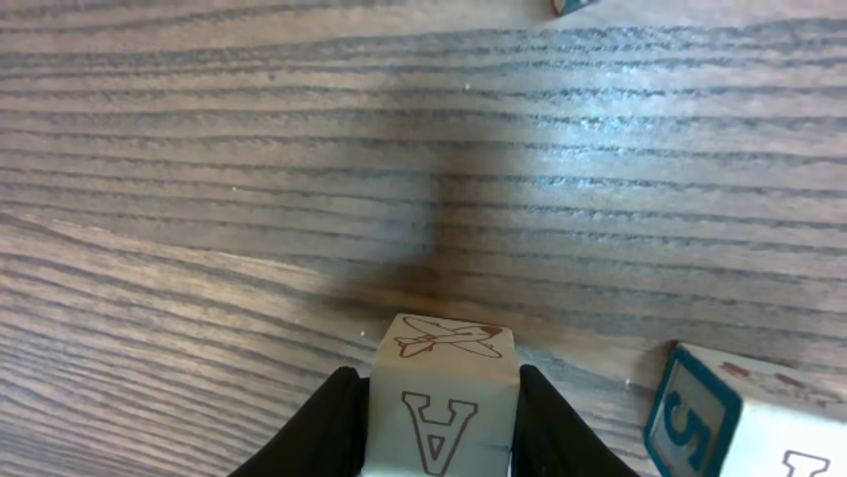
Along the direction of approach, how far does the airplane drawing at pixel (466, 337) lie ahead of the tips (millimetres)? Leave out the unit. -> 11
Say whether the airplane drawing at pixel (466, 337) is left of the gripper. True or false? -> false
Work out how far the gripper fingertips are from the pale wooden cube at pixel (445, 379). [millimetres] Leave out the unit. -> 16
